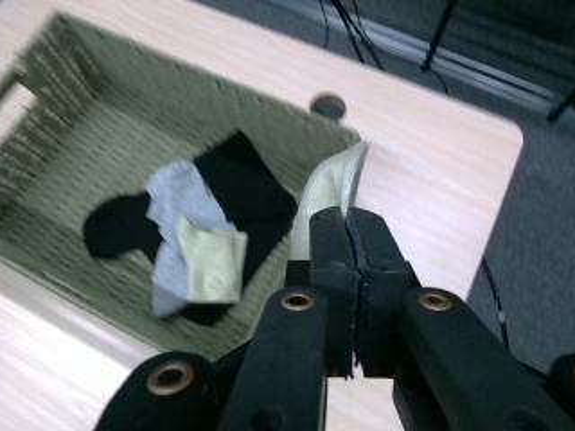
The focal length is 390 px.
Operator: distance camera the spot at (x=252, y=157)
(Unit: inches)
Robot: around 20 in
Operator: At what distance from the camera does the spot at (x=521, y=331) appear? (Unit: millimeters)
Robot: around 979 mm
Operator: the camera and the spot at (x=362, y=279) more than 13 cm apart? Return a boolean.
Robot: false
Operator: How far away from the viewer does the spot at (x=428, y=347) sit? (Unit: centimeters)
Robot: around 6 cm
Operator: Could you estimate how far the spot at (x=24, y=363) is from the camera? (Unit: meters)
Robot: around 0.46 m
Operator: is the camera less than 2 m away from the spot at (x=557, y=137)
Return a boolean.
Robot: true
